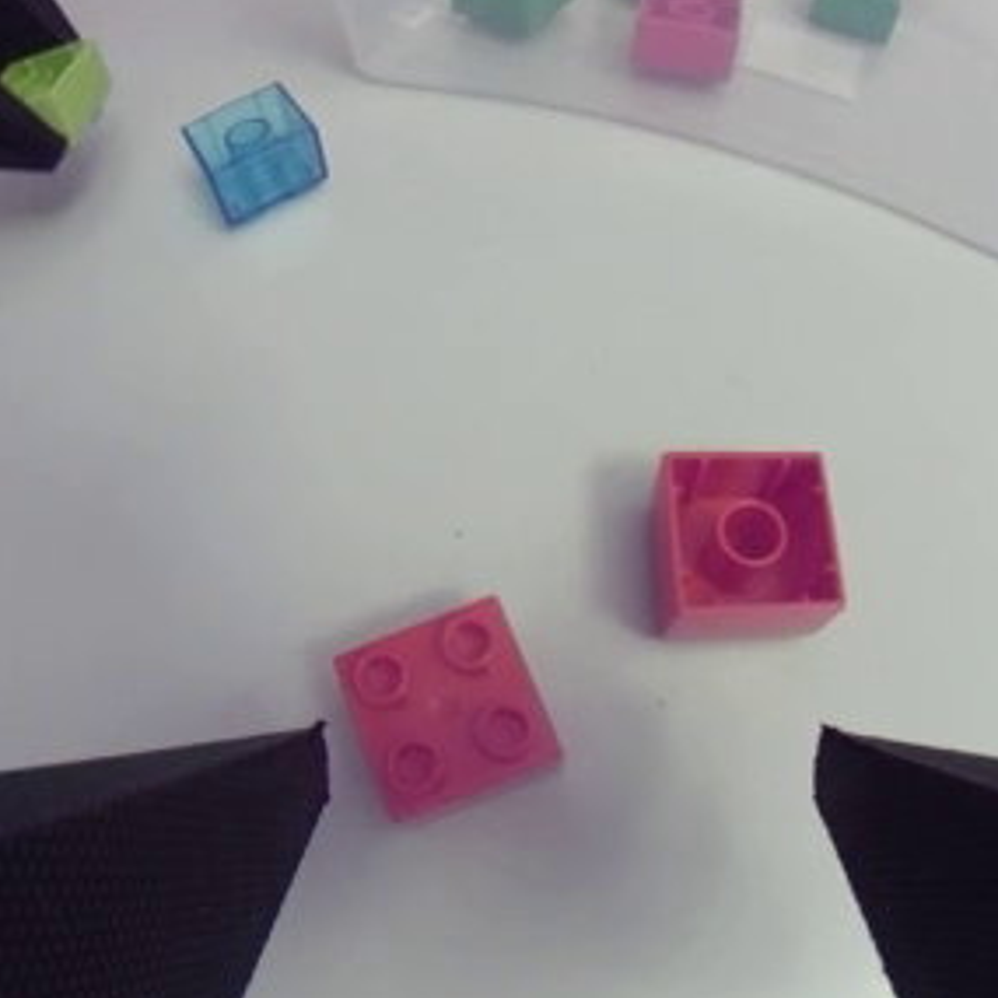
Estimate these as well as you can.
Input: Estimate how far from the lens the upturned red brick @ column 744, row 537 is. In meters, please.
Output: 0.150 m.
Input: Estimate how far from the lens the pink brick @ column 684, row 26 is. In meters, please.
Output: 0.173 m.
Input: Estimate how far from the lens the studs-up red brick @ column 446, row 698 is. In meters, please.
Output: 0.134 m.
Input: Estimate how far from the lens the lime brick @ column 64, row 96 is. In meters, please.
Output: 0.153 m.
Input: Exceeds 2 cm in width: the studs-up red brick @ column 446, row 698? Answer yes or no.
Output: yes
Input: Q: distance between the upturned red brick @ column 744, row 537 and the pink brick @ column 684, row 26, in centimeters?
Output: Around 13.5 cm, point to point.
